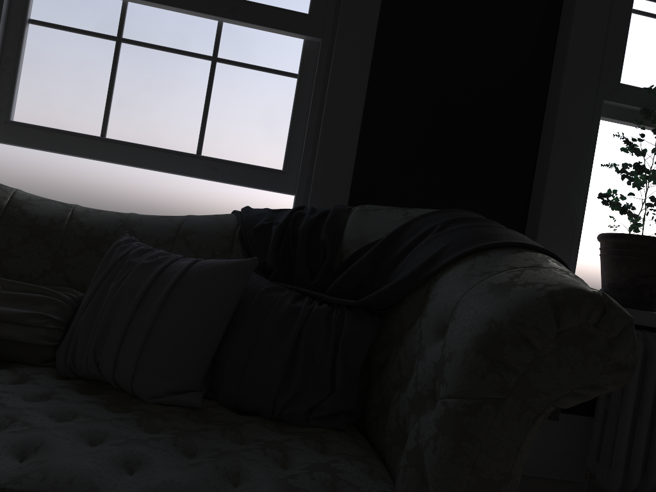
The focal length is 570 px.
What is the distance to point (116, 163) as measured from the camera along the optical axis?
2547mm

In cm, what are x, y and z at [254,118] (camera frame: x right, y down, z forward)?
(-34, -65, 265)

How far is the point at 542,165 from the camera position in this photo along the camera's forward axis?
2.79 m

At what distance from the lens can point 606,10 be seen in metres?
2.74

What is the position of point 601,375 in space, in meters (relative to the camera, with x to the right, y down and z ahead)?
(0.54, 0.23, 1.11)

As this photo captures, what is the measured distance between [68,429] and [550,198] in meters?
2.31

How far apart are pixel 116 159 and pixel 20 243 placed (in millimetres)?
762

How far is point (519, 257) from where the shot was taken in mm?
1388

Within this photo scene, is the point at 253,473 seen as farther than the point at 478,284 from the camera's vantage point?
No

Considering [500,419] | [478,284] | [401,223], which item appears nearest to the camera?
[500,419]

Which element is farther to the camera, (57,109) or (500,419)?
(57,109)

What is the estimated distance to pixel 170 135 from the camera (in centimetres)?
260

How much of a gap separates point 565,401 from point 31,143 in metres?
2.38

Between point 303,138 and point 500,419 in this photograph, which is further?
point 303,138

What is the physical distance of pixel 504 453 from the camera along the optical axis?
109cm

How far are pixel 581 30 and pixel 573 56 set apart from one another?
0.13m

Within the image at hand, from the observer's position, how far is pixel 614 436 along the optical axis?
262cm

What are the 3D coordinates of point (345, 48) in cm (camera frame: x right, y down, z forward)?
(8, -95, 259)

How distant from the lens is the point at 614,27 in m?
2.78

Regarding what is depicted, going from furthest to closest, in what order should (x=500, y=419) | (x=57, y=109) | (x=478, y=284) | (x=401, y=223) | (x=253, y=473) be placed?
1. (x=57, y=109)
2. (x=401, y=223)
3. (x=478, y=284)
4. (x=253, y=473)
5. (x=500, y=419)

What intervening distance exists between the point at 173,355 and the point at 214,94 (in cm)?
148

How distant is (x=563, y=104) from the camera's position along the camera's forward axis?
273 centimetres

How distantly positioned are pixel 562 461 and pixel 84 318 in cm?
240
